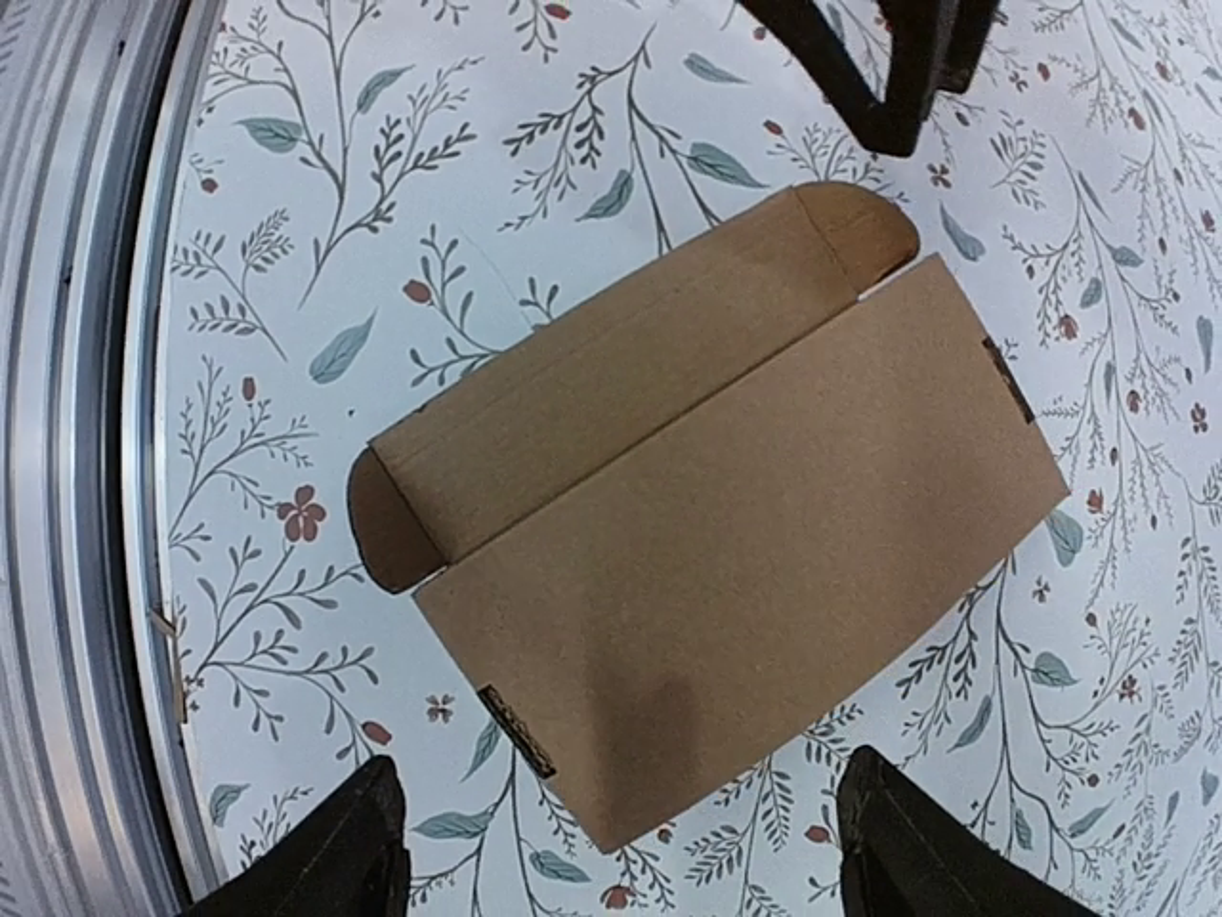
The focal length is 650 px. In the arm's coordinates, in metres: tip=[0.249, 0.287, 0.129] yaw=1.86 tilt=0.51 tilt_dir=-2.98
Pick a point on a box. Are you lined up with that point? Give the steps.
Box: pixel (673, 524)
Where the gripper would land: (601, 682)
Error right in the image ≈ 0.019 m
Error up in the image ≈ 0.040 m
Image right, in the arm's axes = (cos(yaw), sin(yaw)) = (cos(1.86), sin(1.86)) = (-0.285, 0.958)
Image up, in the arm's axes = (-sin(yaw), cos(yaw)) = (-0.958, -0.285)
Move = error right * image right + error up * image up = 0.019 * (-0.285, 0.958) + 0.040 * (-0.958, -0.285) = (-0.044, 0.007) m
Target = tip + move = (0.249, 0.287) + (-0.044, 0.007) = (0.205, 0.294) m
Distance to move = sqrt((-0.044)^2 + 0.007^2) = 0.045 m
Lined up (within 0.02 m)? 0.045 >= 0.02, so no
